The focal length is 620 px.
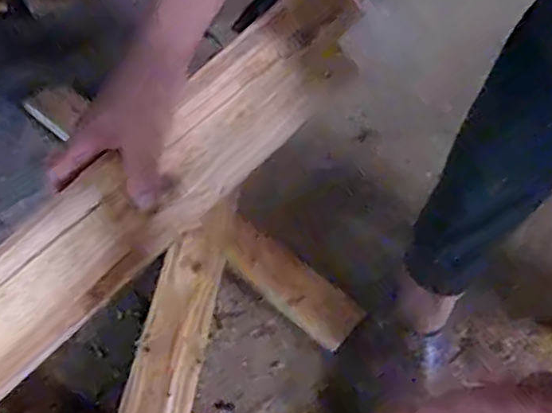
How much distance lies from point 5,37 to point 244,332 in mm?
426

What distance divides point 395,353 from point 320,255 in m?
0.14

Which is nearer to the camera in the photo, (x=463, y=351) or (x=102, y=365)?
(x=102, y=365)

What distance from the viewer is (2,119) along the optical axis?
2.401 feet

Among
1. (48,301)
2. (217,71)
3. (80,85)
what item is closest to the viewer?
(48,301)

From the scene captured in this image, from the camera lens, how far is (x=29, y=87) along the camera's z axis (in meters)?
0.74

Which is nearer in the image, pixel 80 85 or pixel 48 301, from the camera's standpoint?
pixel 48 301

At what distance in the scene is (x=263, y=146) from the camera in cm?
50.8

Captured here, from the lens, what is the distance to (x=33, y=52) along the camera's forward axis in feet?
2.33

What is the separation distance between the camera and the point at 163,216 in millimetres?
439

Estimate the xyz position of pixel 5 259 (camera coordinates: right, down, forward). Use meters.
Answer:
(-0.175, 0.035, 0.384)

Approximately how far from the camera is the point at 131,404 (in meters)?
0.53

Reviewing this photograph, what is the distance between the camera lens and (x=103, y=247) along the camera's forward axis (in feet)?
1.36

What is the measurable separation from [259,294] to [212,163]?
0.24 m

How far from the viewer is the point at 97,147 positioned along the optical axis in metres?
0.43

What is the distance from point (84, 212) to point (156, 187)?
53 millimetres

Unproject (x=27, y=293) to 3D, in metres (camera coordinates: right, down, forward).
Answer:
(-0.161, 0.056, 0.386)

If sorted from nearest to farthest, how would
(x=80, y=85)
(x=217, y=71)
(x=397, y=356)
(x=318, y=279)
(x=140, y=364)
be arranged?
1. (x=217, y=71)
2. (x=140, y=364)
3. (x=397, y=356)
4. (x=318, y=279)
5. (x=80, y=85)

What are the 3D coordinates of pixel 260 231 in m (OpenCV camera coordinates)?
(-0.019, 0.028, 0.709)

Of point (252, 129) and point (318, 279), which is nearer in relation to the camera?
point (252, 129)

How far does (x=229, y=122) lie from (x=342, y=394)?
29.6 centimetres

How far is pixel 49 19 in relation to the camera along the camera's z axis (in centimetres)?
69.6

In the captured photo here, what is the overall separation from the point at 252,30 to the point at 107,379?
358 mm
